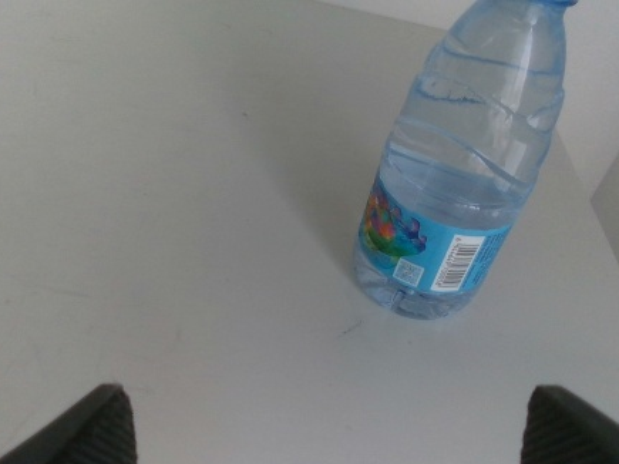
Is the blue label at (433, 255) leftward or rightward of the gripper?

That's right.

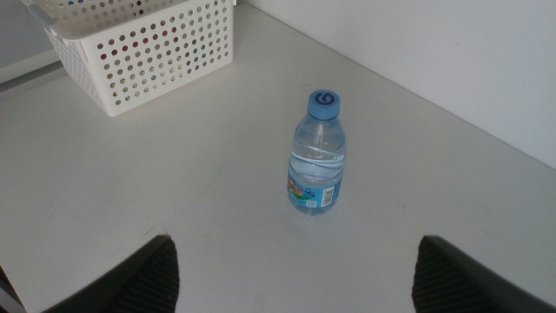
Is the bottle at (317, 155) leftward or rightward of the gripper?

That's right.

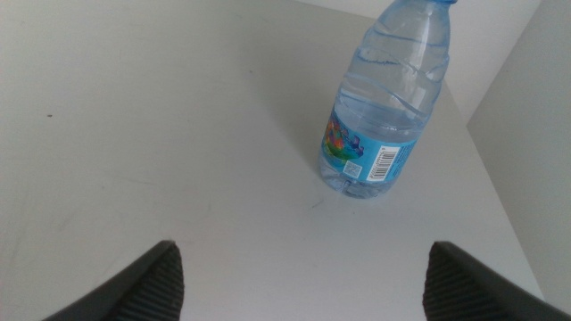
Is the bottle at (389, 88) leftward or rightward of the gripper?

That's right.

